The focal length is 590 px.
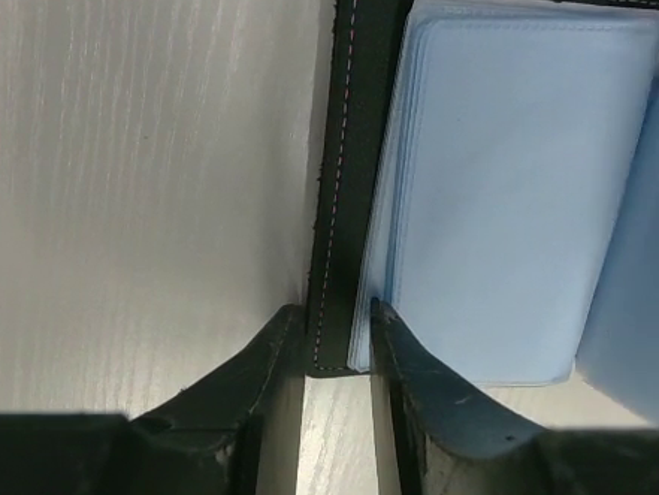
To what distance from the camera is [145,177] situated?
124 millimetres

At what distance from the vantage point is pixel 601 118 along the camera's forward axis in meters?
0.13

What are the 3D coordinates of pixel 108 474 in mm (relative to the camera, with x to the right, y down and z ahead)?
(-12, 13, 32)

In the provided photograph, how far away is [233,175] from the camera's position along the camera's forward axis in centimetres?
12.8

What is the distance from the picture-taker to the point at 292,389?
9.7 centimetres

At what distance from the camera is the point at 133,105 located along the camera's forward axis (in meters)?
0.12

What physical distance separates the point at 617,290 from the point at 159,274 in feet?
0.36

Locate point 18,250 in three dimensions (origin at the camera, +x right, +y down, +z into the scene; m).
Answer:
(-0.067, 0.001, 0.125)

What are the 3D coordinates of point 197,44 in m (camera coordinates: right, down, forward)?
(-0.026, -0.040, 0.113)

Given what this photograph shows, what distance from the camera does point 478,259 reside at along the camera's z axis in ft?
0.45

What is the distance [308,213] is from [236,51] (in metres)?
0.04

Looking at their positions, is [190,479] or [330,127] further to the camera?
[330,127]

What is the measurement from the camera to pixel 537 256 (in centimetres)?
13.9

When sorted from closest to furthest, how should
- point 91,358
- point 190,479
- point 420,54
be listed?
point 190,479 < point 420,54 < point 91,358

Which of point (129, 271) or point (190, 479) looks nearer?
point (190, 479)

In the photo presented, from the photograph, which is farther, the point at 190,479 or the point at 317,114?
the point at 317,114

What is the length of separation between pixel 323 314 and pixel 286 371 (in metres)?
0.05

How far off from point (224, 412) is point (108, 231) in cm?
6.4

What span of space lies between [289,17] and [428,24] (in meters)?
0.03

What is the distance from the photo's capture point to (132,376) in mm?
147

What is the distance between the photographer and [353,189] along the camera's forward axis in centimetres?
13.1

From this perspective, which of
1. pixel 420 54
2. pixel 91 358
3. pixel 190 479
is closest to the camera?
pixel 190 479

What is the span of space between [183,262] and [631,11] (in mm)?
113
